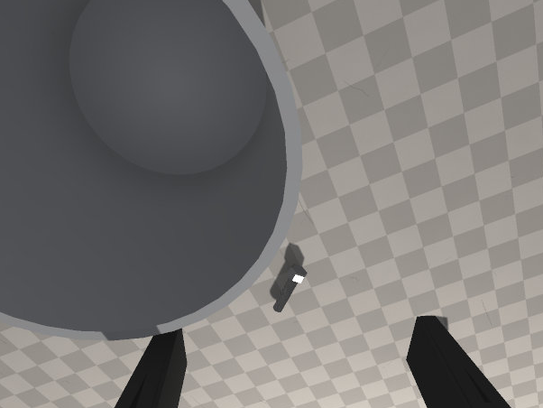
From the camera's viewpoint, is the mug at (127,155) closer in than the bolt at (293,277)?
Yep
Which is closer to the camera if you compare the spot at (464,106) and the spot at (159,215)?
spot at (159,215)
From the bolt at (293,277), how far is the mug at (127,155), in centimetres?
10.8
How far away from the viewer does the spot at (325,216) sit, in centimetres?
19.0
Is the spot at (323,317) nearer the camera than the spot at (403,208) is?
Nope
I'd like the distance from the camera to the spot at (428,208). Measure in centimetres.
19.1
